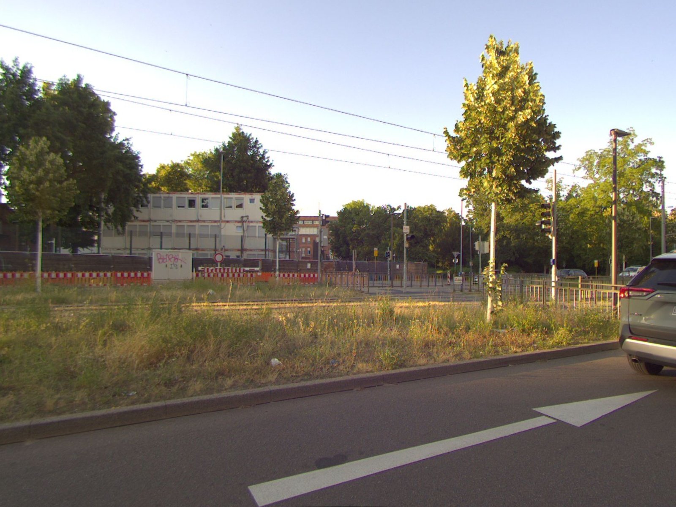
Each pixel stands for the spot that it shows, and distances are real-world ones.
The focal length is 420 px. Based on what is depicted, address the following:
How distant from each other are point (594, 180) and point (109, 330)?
258 feet

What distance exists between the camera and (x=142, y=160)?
36.8 meters

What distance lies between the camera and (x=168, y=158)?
214ft

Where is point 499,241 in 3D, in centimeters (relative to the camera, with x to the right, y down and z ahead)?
(2448, -181, 6253)

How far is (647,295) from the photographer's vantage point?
490 centimetres

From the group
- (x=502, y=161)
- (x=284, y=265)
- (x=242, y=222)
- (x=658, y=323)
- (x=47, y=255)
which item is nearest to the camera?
(x=658, y=323)

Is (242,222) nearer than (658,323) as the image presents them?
No

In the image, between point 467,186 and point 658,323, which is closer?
point 658,323

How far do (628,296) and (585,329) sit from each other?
3.48m

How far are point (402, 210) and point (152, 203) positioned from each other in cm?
4098

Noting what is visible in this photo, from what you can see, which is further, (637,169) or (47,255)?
(637,169)

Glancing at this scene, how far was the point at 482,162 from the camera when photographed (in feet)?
28.8

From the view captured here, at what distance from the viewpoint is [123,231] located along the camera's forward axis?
43.1m

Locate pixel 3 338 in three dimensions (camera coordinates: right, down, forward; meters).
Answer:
(-5.09, 1.24, 6.45)

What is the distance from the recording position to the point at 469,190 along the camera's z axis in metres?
9.88

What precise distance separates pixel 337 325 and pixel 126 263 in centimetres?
2906

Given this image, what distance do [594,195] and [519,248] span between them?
1641 centimetres

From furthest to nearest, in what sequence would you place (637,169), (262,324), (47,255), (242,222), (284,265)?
(637,169) → (242,222) → (284,265) → (47,255) → (262,324)

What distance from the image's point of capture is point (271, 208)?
20.8 meters

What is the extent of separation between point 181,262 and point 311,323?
1963cm

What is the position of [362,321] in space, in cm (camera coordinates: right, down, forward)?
(48, 128, 812)

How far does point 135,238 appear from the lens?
141 feet

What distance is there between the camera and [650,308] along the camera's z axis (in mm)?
4894
